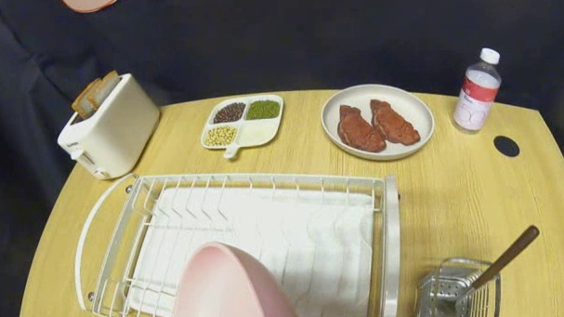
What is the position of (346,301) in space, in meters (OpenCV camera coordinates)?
(0.078, 0.196, 0.324)

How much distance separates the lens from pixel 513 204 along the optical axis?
0.37m

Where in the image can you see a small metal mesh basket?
(457, 308)

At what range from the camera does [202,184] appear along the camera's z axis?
0.50 metres

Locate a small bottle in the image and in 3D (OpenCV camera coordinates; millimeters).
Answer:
[478, 91], at (301, -146, 406)

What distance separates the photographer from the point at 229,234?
42.7 cm

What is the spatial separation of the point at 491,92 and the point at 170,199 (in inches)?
22.33

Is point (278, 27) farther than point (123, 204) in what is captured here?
Yes

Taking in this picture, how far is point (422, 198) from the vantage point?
1.354 ft

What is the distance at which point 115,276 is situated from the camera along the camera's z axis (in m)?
0.41

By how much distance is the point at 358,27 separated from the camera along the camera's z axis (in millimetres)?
555

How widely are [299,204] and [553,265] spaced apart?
0.41 meters

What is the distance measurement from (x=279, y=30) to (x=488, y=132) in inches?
18.57

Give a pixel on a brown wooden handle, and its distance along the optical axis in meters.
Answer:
(507, 255), 0.213 meters

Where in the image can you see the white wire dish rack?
[389,261]

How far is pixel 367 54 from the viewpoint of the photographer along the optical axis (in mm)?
604

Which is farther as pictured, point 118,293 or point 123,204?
point 123,204

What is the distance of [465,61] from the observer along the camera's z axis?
1.747 ft

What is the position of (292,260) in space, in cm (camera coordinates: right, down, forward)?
(1.3, 15.3, 37.9)

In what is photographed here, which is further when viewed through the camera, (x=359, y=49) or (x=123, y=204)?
(x=359, y=49)

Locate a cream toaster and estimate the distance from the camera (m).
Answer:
[109,128], 0.512 m

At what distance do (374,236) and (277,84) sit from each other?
503mm
